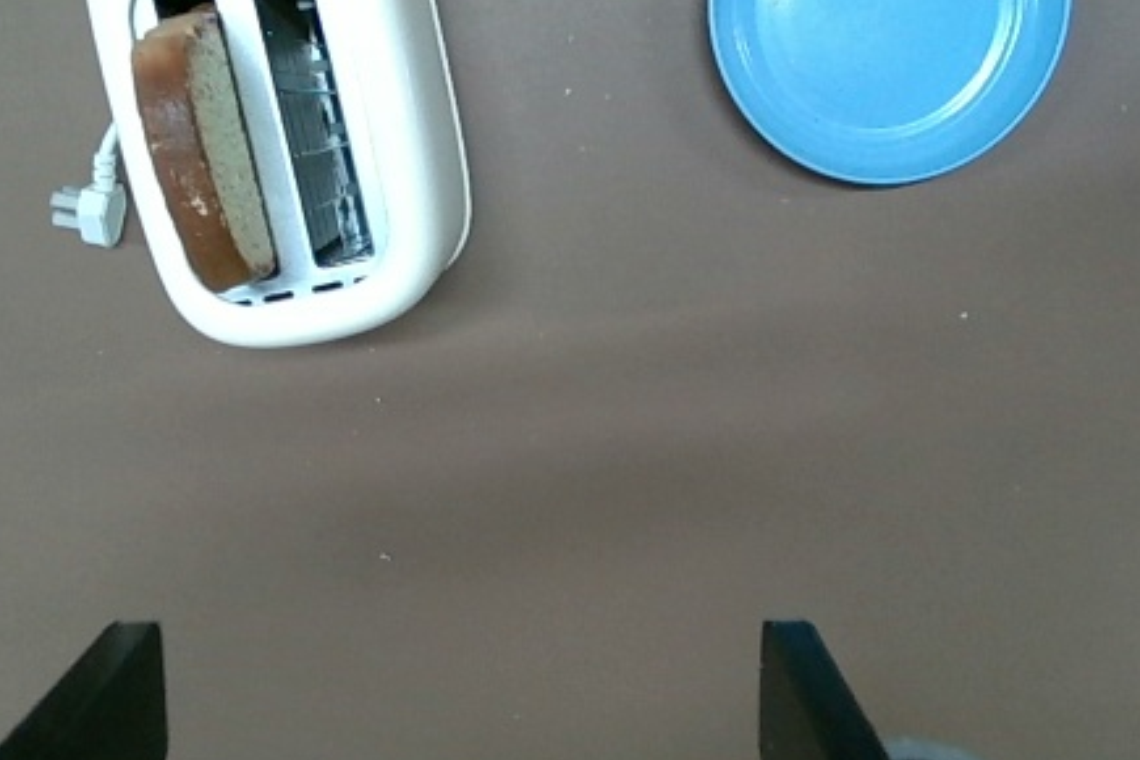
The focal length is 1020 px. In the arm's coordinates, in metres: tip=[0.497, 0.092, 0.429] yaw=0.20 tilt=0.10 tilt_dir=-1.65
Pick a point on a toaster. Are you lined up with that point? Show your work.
Toaster: pixel (397, 66)
Going straight down, the gripper lands at: (532, 231)
Error right in the image: about -0.052 m
Error up in the image: about 0.095 m
Image right, in the arm's axes = (cos(yaw), sin(yaw)) = (cos(0.20), sin(0.20)) = (0.980, 0.199)
Image up, in the arm's axes = (-sin(yaw), cos(yaw)) = (-0.199, 0.980)
Move = error right * image right + error up * image up = -0.052 * (0.980, 0.199) + 0.095 * (-0.199, 0.980) = (-0.070, 0.083) m
Target = tip + move = (0.497, 0.092) + (-0.070, 0.083) = (0.427, 0.175) m
Length of the move = sqrt((-0.070)^2 + 0.083^2) = 0.109 m
Lined up (within 0.02 m)? 0.109 >= 0.02, so no
